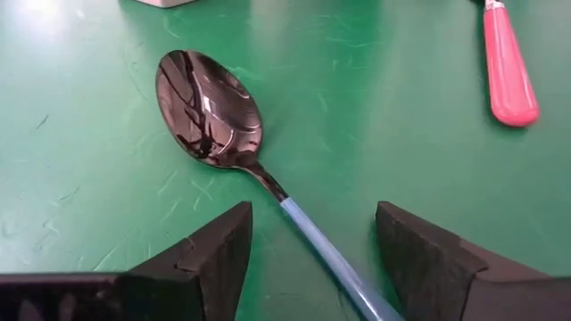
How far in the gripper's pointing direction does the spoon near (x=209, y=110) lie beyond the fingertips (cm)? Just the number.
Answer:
3.5
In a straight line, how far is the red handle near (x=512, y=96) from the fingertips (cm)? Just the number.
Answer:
11.7
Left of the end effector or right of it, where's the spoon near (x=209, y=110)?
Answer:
left
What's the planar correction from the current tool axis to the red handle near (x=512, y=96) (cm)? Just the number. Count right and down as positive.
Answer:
[10.0, -3.8]
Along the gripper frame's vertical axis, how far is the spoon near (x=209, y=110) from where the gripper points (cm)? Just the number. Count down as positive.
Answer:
-3.3
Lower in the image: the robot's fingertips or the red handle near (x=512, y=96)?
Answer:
the robot's fingertips
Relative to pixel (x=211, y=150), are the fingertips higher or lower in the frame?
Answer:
lower
